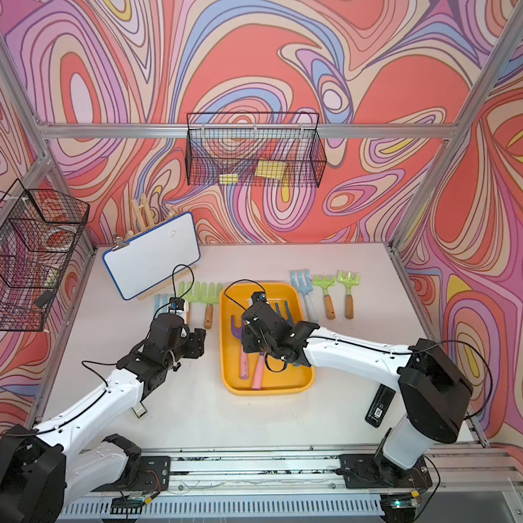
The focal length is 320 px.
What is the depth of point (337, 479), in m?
0.744
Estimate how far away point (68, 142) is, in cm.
95.0
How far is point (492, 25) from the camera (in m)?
0.741
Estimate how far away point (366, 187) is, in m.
1.086
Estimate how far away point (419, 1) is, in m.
0.716
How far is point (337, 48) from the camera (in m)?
0.788
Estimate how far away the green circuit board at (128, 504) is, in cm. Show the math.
Opposite edges: (110, 507), (146, 500)
Physical span ≈ 8.7 cm
Span in pixels = √((146 − 110)² + (507 − 500)²) = 37 px
Distance from the camera = focal length × physical span / span in pixels = 320 × 8.7 / 37 = 75.2 cm
